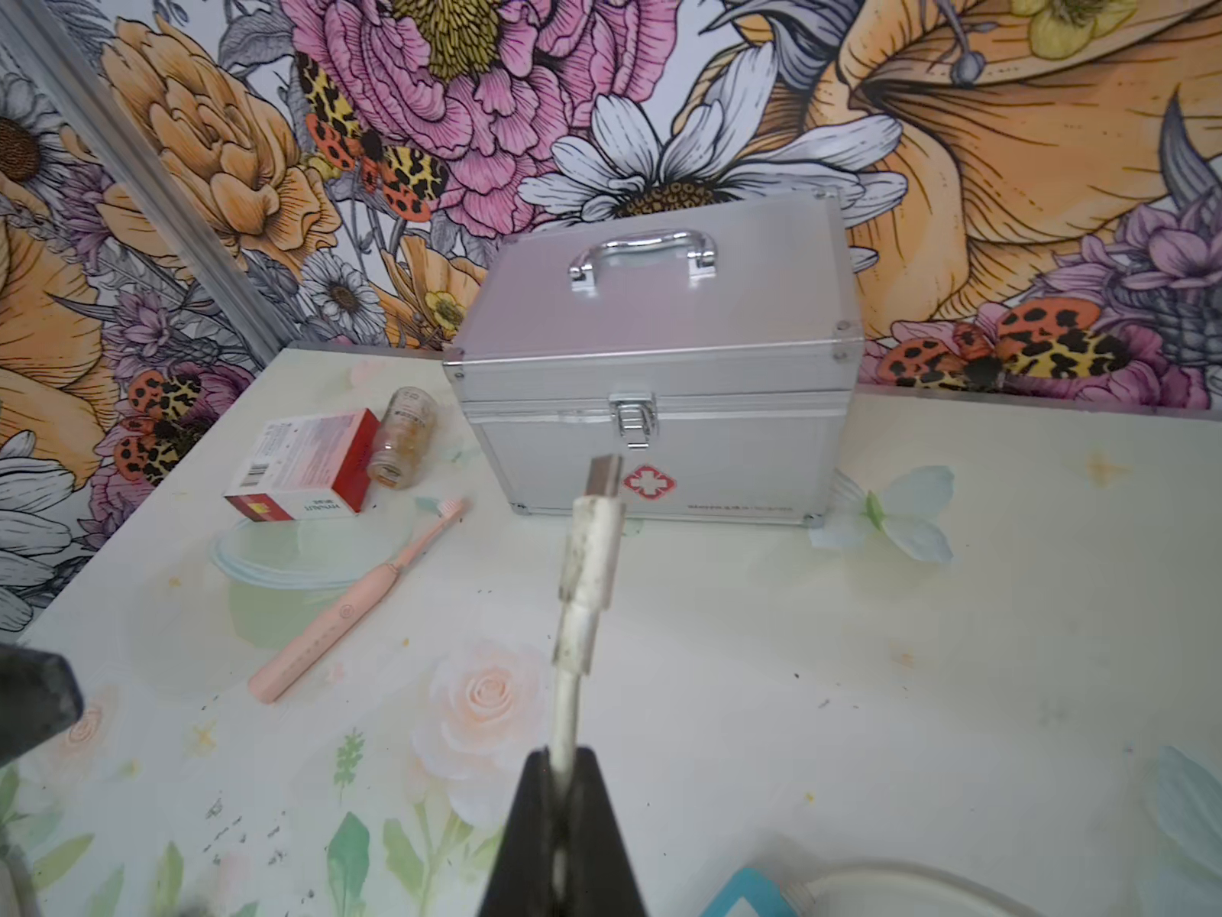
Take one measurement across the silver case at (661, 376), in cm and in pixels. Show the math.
Actual span: about 24.9 cm
Edges: (460, 402), (862, 351)
Span in the image = sqrt((862 - 460)^2 + (402 - 351)^2) = 405 px
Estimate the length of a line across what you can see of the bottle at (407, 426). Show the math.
Actual span: about 10.2 cm
Edges: (383, 485), (423, 390)
Span in the image = sqrt((423 - 383)^2 + (485 - 390)^2) = 103 px
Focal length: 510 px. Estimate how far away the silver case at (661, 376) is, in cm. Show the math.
Depth = focal length * actual span / span in the image = 510 * 24.9 / 405 = 31.4 cm
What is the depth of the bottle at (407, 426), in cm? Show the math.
Depth = focal length * actual span / span in the image = 510 * 10.2 / 103 = 50.5 cm
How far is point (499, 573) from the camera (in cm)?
43.3
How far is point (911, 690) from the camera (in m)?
0.31
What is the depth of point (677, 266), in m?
0.34
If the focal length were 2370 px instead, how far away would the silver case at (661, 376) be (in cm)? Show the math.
Depth = focal length * actual span / span in the image = 2370 * 24.9 / 405 = 145.7 cm
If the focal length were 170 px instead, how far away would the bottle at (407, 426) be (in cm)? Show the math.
Depth = focal length * actual span / span in the image = 170 * 10.2 / 103 = 16.8 cm
